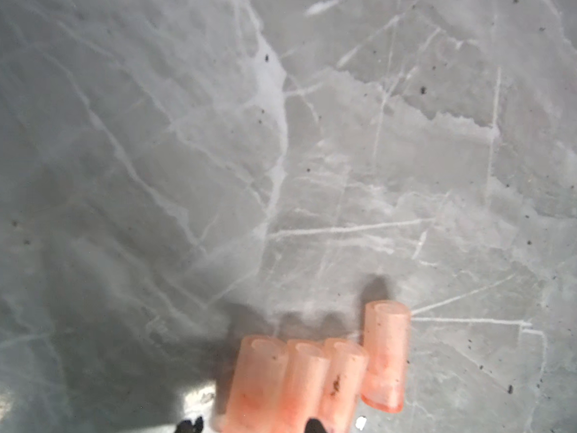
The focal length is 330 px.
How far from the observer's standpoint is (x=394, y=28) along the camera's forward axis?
12.0 centimetres

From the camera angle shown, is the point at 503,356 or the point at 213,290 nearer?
the point at 213,290

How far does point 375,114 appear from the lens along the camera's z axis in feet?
0.393

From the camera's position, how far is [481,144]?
0.478 ft

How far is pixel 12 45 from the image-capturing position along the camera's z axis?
7.2cm

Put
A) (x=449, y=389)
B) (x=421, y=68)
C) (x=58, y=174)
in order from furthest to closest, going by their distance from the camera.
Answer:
(x=449, y=389), (x=421, y=68), (x=58, y=174)

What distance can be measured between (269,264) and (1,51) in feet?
0.274

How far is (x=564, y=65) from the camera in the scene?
0.165 m

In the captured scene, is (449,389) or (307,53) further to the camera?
(449,389)

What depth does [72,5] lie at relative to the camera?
7.7cm

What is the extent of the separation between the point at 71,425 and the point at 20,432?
12 millimetres

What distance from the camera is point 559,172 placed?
17.3 centimetres

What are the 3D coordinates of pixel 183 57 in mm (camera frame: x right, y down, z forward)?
(-29, -39, 89)

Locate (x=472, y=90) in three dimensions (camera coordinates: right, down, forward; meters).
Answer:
(0.069, -0.044, 0.140)

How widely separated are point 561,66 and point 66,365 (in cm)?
21.9

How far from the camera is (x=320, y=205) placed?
113mm

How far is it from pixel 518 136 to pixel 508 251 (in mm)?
48
